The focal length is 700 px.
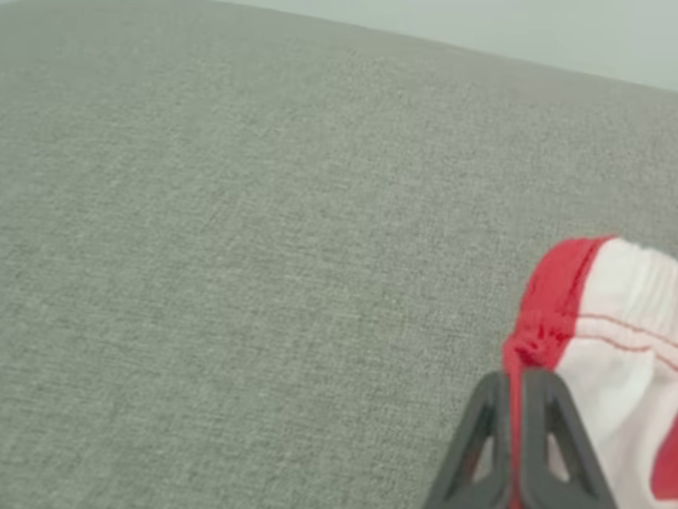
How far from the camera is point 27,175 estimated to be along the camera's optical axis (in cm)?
27.0

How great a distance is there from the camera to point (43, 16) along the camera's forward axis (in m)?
0.412

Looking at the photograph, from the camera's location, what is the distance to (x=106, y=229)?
0.242 m

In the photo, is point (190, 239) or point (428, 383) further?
point (190, 239)

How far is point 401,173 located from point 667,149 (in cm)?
12.7

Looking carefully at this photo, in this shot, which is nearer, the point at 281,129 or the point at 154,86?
the point at 281,129

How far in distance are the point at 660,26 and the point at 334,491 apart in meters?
0.501

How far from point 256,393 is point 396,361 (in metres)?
0.038

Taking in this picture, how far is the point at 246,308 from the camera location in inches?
8.29

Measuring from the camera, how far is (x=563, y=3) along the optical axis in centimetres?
54.3

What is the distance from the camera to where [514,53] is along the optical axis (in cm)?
57.0

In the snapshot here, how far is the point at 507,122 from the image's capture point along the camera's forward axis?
310mm

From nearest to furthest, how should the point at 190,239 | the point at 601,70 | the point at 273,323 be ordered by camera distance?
the point at 273,323
the point at 190,239
the point at 601,70

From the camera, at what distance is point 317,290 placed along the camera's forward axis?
216 millimetres

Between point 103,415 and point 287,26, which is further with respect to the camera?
point 287,26

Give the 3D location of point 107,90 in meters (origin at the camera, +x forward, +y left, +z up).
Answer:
(0.326, 0.091, 0.065)

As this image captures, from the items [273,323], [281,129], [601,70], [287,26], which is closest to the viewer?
[273,323]

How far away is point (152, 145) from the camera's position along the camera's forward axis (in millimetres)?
285

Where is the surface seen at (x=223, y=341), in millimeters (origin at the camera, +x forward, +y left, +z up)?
(201, 31, -24)

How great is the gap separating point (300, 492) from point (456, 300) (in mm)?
78

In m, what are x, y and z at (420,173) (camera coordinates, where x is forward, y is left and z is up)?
(0.268, -0.031, 0.030)

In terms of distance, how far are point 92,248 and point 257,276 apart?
0.052 meters

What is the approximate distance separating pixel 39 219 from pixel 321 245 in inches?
3.49
